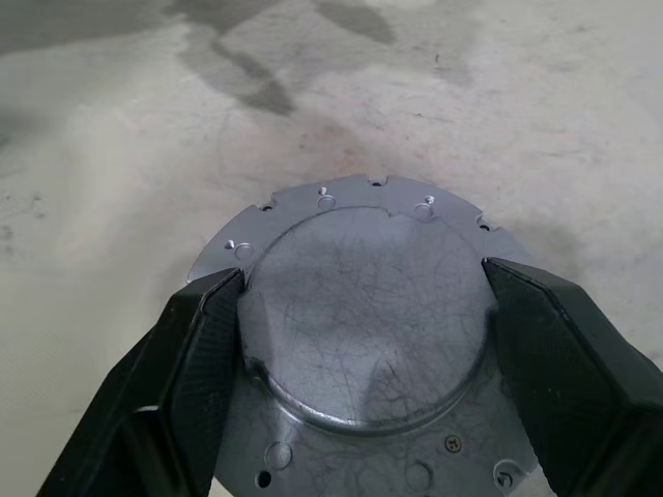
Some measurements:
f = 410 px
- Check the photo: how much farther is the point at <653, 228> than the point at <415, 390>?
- about 56 mm
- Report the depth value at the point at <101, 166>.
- about 169 mm
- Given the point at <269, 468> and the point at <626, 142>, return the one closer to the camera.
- the point at <269, 468>
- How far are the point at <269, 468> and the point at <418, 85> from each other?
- about 165 mm
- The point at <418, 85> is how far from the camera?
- about 184 mm
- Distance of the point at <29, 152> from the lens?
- about 174 mm
